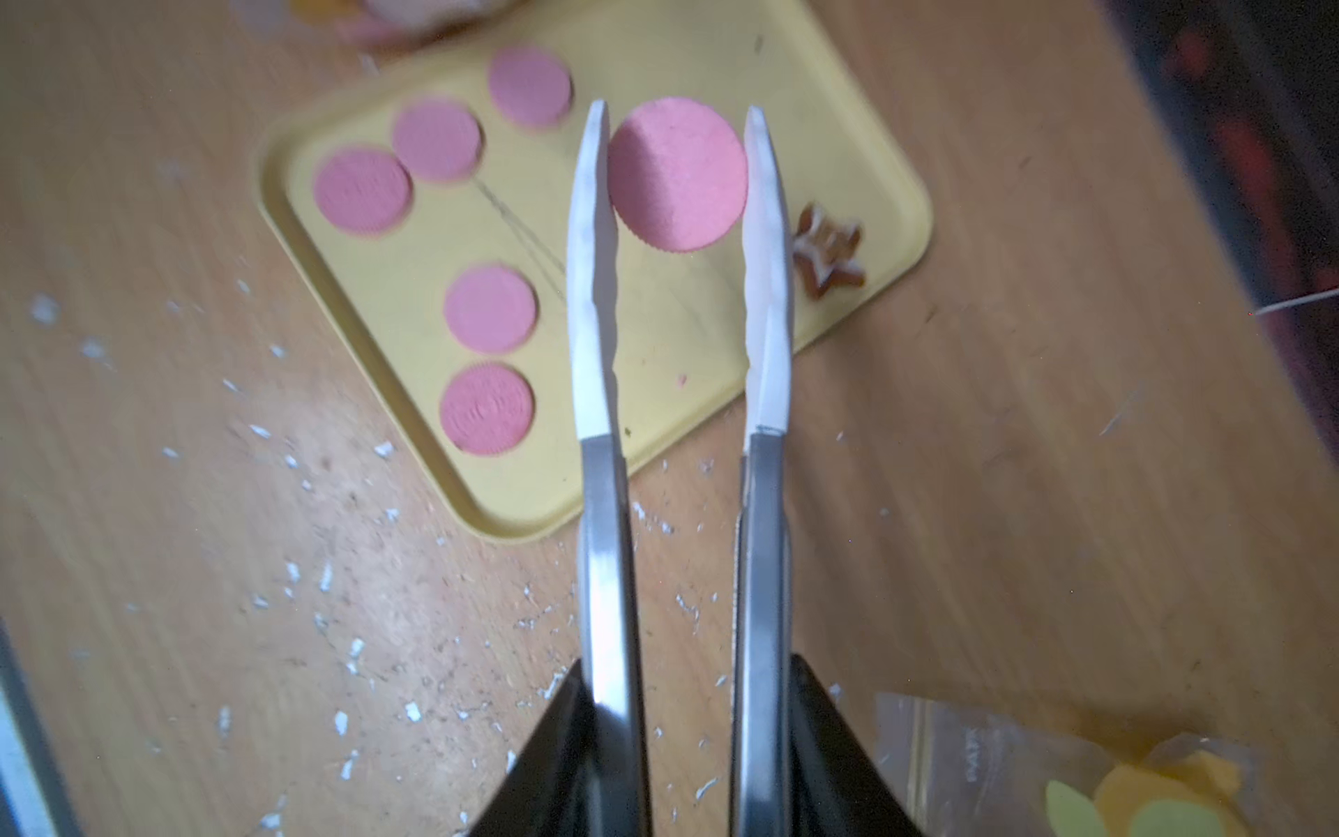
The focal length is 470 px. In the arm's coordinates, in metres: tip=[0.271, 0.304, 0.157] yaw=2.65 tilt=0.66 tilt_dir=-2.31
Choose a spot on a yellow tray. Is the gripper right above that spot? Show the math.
Yellow tray: pixel (736, 54)
Spot straight below the gripper: (681, 681)
Offset right in the picture ~ 0.058 m
Offset up in the picture ~ 0.281 m
Picture right, in the arm's axes = (cos(yaw), sin(yaw)) = (cos(2.65), sin(2.65)) = (-0.882, 0.472)
Picture up, in the arm's axes = (-sin(yaw), cos(yaw)) = (-0.472, -0.882)
Move = offset right * picture right + offset up * picture up = 0.058 * (-0.882, 0.472) + 0.281 * (-0.472, -0.882) = (-0.184, -0.220) m
Target = tip + move = (0.271, 0.304) + (-0.184, -0.220) = (0.087, 0.084) m
Length of the move = sqrt((-0.184)**2 + (-0.220)**2) = 0.287 m
Lined up (within 0.02 m)? 0.287 >= 0.02, so no
